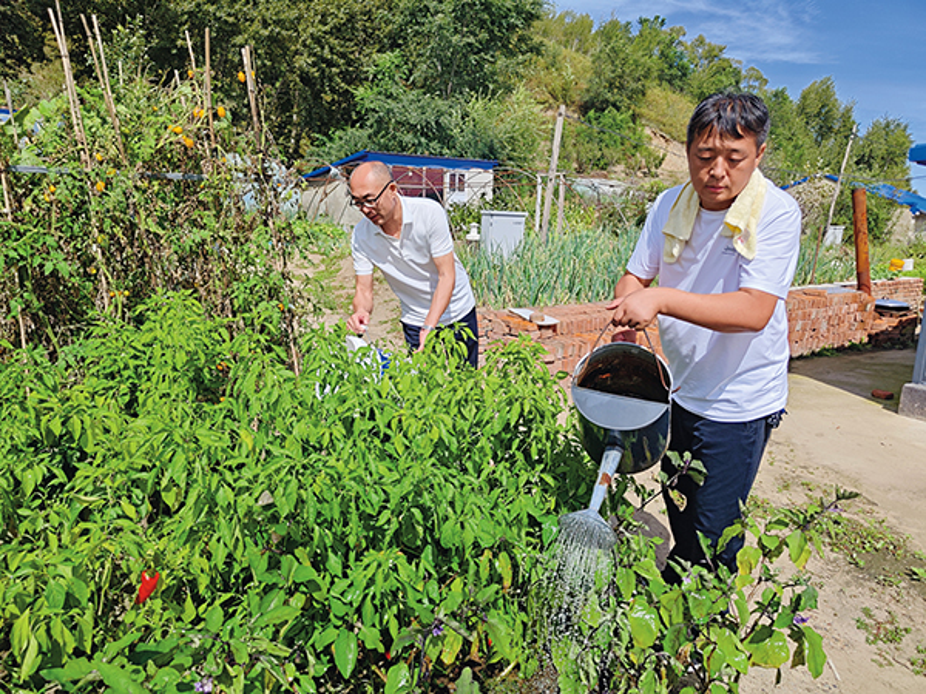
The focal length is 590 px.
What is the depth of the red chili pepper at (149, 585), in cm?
128.1
